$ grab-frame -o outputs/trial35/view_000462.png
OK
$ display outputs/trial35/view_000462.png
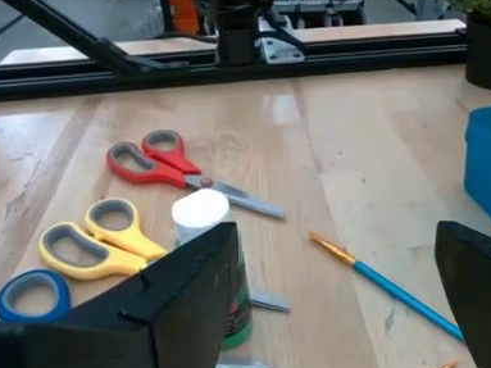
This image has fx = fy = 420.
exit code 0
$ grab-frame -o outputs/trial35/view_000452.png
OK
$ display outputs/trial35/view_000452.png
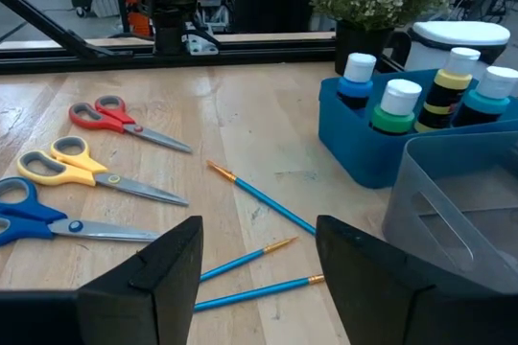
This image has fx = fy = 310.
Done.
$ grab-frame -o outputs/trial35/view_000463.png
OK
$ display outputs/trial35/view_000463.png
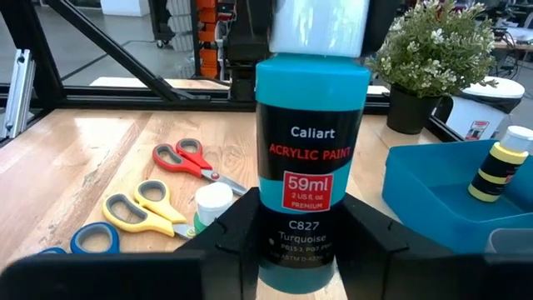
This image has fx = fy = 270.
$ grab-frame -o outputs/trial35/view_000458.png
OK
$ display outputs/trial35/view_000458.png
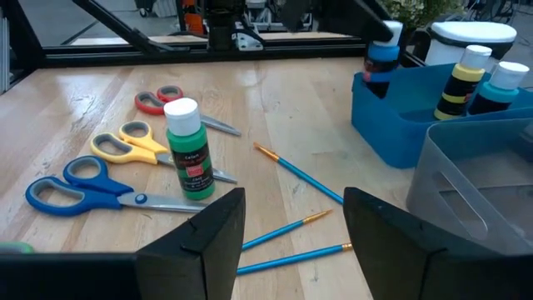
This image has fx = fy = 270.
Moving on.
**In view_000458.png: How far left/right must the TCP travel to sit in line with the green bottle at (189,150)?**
Laterally, the green bottle at (189,150) lies away from the gripper tips by 77 mm to the left.

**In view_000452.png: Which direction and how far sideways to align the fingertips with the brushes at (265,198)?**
The side offset from the fingertips to the brushes at (265,198) works out to 23 mm to the right.

